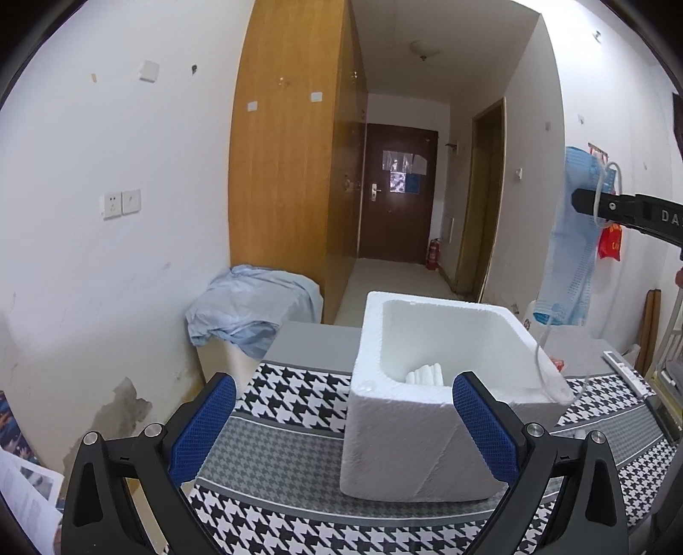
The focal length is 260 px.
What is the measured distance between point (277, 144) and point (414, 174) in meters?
2.781

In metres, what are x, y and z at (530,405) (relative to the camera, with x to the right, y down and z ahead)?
(0.130, 0.075, 0.136)

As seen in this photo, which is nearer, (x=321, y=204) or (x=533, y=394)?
(x=533, y=394)

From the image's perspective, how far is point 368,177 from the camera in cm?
350.7

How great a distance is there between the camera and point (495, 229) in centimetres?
185.0

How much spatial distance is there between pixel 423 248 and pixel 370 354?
388.1 cm

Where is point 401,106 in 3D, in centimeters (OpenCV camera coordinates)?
(84.4, -277.0, 302.5)

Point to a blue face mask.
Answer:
(572,256)

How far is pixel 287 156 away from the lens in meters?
1.210

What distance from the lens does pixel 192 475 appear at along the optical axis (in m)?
0.061

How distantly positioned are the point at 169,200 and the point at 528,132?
2.139 metres

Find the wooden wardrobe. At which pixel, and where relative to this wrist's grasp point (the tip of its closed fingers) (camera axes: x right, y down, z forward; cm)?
[295, 150], offset (-24.9, -79.5, 106.4)

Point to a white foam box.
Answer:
(410, 436)

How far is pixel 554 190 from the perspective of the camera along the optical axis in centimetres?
104.0

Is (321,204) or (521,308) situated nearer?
(321,204)

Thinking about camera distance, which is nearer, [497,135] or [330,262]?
[330,262]

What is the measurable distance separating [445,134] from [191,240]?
11.992ft

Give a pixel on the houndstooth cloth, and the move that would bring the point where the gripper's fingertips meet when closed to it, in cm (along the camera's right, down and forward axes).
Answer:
[299, 400], offset (-6.2, 11.3, 22.1)

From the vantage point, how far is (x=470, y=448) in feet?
0.513

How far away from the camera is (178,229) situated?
0.966 m

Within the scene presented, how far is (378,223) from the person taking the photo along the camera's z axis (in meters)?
3.747
